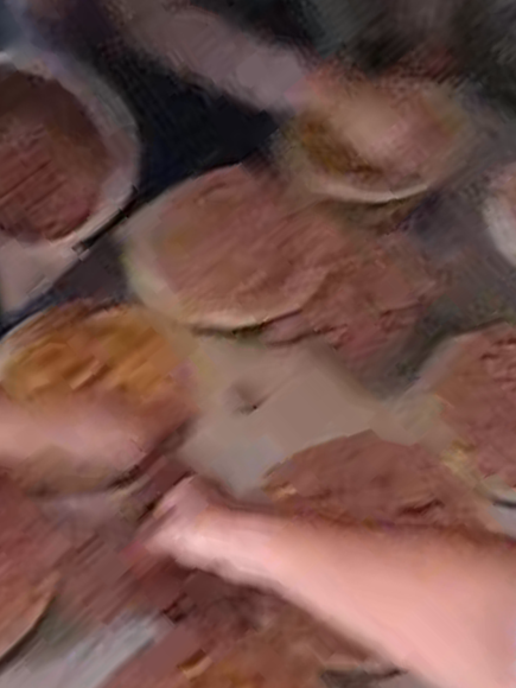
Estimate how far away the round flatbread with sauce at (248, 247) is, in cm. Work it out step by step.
Endpoints: (123, 247), (348, 247)
True size ≈ 22.7 cm
Size in the image = 348 - 123 = 225 px
Focal length ≈ 920 px
Depth = focal length · true size / size in the image = 920 · 22.7 / 225 = 92.8 cm
